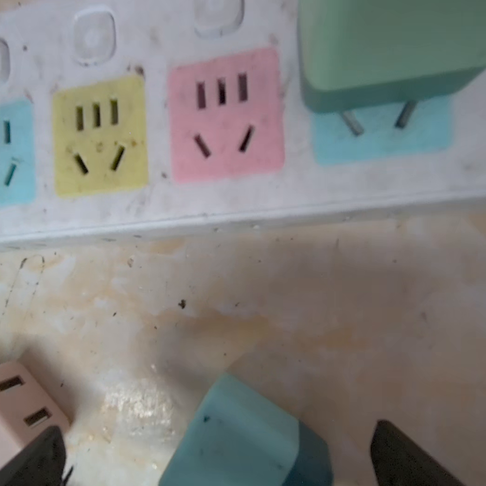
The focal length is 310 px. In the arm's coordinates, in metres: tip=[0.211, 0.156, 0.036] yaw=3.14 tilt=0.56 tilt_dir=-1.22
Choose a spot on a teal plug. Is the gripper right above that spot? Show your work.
Teal plug: pixel (247, 477)
Going straight down, the gripper lands at: (218, 436)
Gap right in the image ≈ 0.009 m
Gap up in the image ≈ -0.011 m
Image right, in the arm's axes = (cos(yaw), sin(yaw)) = (cos(3.14), sin(3.14)) = (-1.000, 0.002)
Image up, in the arm's axes = (-sin(yaw), cos(yaw)) = (-0.002, -1.000)
Move = gap right × image right + gap up × image up = 0.009 × (-1.000, 0.002) + (-0.011) × (-0.002, -1.000) = (-0.009, 0.011) m
New position = tip + move = (0.211, 0.156) + (-0.009, 0.011) = (0.202, 0.167) m
Distance to move = √((-0.009)² + 0.011²) = 0.014 m
Lined up (within 0.02 m)? 0.014 < 0.02, so yes
